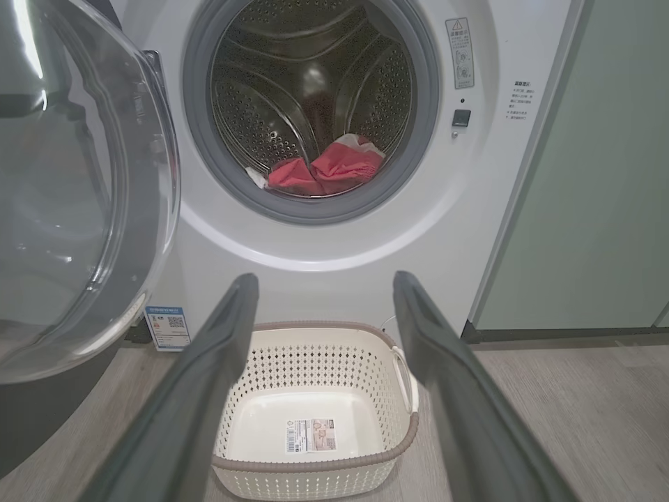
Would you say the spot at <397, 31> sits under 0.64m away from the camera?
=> yes
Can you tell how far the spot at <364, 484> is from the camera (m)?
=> 0.487m
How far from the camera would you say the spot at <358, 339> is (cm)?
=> 61.9cm
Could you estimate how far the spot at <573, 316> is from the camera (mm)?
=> 712mm
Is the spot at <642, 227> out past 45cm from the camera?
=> yes
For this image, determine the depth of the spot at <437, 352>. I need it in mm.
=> 75mm
